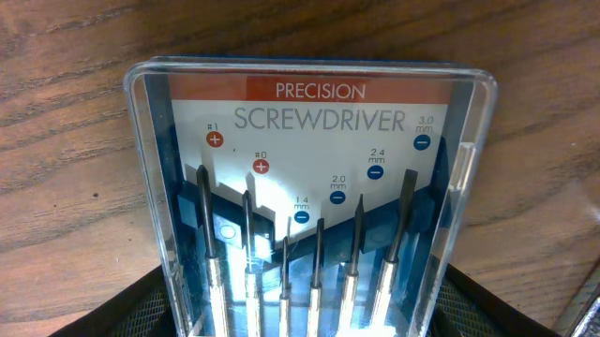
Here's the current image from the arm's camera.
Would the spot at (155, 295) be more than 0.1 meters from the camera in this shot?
Nope.
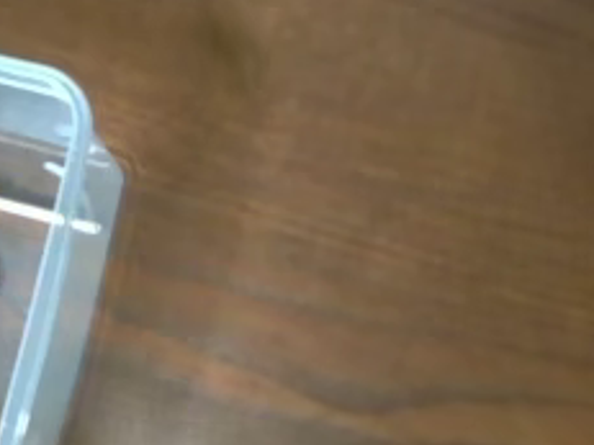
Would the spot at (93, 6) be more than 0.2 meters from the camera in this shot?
Yep.
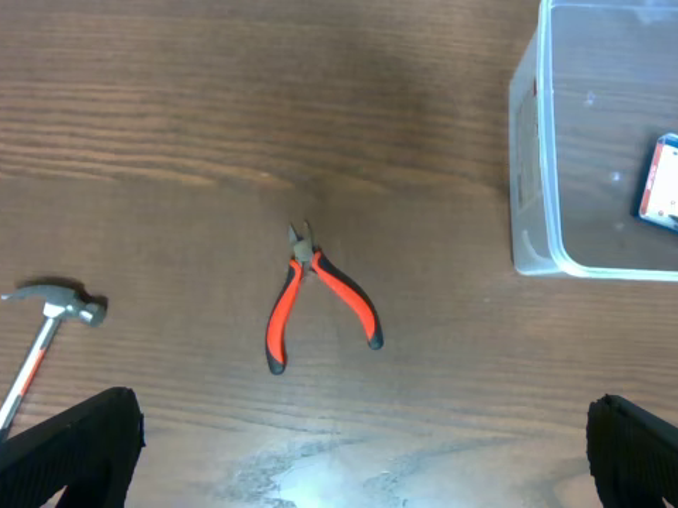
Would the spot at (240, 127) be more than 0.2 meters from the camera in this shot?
Yep.
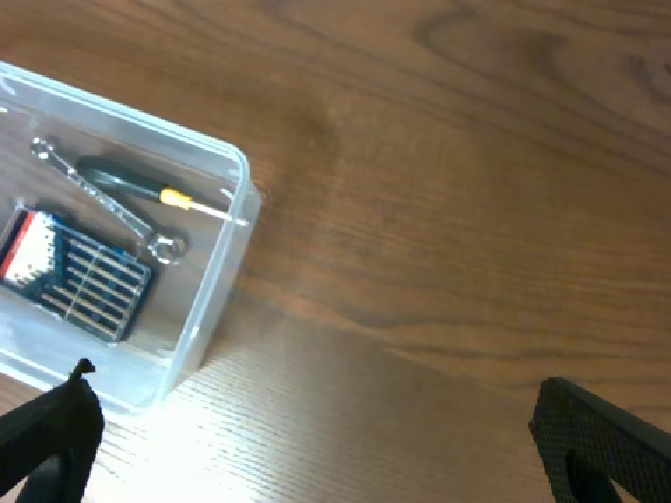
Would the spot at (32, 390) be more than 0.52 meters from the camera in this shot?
Nope.
